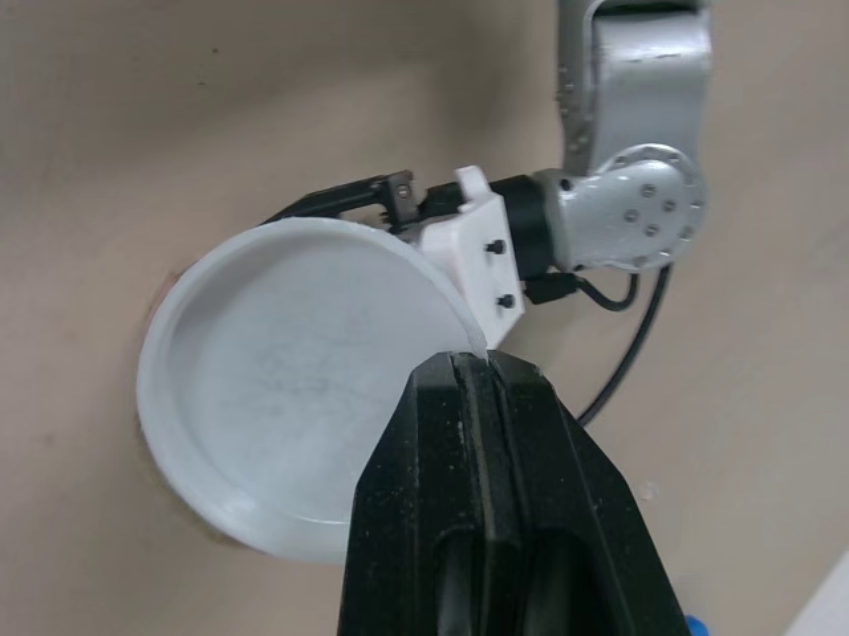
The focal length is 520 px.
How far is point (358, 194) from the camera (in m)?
0.200
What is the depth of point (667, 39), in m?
0.192
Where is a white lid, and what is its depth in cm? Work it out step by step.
Position in the image: (285, 399)
Opposite edges: (200, 514), (379, 231)
Span in pixels = sqrt((379 - 200)^2 + (514 - 231)^2) = 335 px
Physical span ≈ 6.8 cm
Depth = focal length * physical span / span in pixels = 520 * 6.8 / 335 = 10.6 cm
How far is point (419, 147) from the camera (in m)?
0.260
